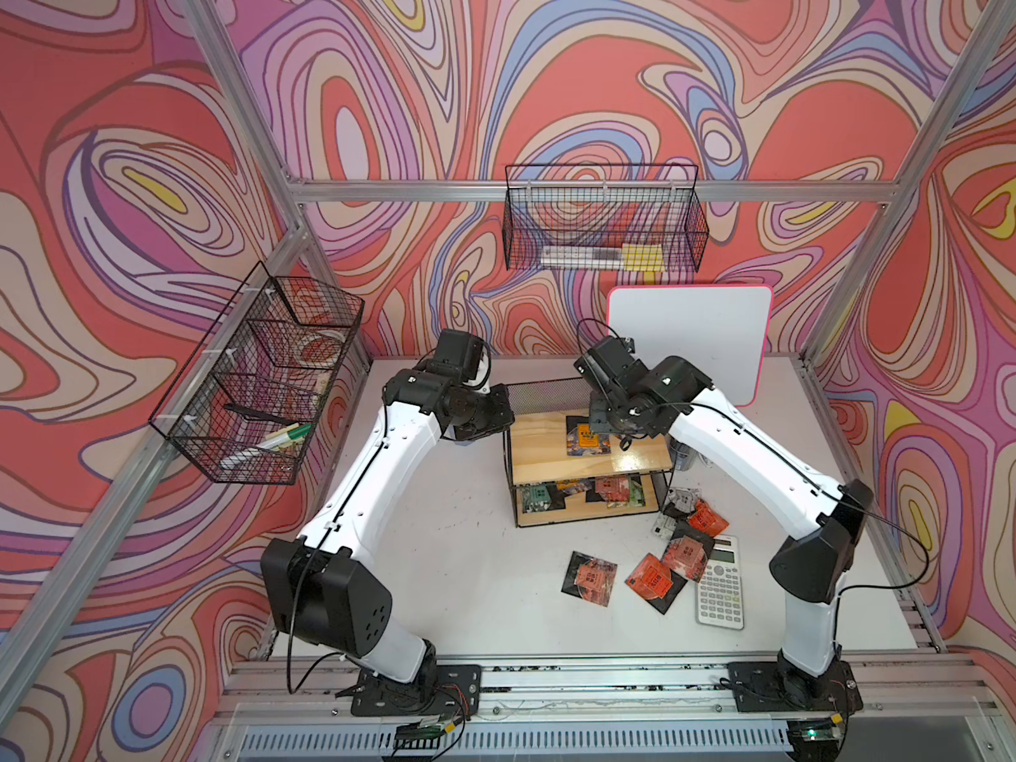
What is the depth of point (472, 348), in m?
0.640
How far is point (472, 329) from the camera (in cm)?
119.4
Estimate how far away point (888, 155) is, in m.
0.872
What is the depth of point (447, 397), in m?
0.557
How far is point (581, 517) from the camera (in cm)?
94.4
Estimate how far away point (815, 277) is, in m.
1.090
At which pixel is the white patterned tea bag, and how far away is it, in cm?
(684, 499), 93.9 cm
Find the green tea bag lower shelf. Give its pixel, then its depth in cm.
(534, 499), 94.5 cm
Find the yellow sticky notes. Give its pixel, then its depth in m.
(635, 253), 0.924 m
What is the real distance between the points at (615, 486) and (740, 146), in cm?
69.8
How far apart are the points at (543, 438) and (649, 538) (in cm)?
29.0
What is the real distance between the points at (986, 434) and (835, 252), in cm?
49.2
